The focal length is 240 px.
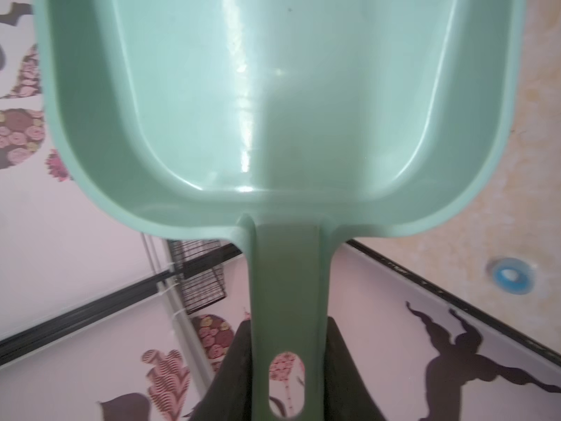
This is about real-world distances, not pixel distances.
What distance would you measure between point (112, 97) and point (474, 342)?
63.1 cm

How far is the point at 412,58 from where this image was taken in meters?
0.105

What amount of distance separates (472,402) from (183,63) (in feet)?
1.847

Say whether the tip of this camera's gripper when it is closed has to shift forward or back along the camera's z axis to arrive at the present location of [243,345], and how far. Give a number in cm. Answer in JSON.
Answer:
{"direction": "back", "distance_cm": 1.7}

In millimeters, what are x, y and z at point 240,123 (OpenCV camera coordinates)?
(-20, -40, 114)

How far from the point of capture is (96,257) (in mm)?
511

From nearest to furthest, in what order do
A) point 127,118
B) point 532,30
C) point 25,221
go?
point 127,118, point 532,30, point 25,221

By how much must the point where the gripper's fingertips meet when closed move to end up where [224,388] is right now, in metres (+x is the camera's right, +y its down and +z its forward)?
(-0.015, -0.003, -0.032)

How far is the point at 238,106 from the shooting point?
0.365 ft

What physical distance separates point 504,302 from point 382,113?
18.60 inches

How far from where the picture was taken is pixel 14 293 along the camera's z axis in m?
0.453

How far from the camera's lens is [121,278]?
54.9 centimetres

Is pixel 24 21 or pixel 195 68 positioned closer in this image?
pixel 195 68

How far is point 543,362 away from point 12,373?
3.029 ft

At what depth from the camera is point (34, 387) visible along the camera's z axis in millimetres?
426

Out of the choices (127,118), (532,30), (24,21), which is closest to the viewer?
(127,118)

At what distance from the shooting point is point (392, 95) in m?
0.111

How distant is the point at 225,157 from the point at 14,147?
50.6 centimetres

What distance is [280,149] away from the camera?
0.118m

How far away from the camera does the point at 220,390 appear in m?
0.064

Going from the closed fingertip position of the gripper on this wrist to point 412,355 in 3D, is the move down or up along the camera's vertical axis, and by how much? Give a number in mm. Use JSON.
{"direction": "down", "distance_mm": 204}

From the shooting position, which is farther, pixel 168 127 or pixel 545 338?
pixel 545 338

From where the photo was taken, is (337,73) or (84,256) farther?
(84,256)

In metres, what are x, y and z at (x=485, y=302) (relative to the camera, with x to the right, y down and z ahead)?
(0.365, 0.152, 0.421)

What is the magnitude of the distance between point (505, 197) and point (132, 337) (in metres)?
0.708

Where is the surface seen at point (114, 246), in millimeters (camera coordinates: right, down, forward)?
(-365, 73, 524)

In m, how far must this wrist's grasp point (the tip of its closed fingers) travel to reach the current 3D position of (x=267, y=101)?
0.097
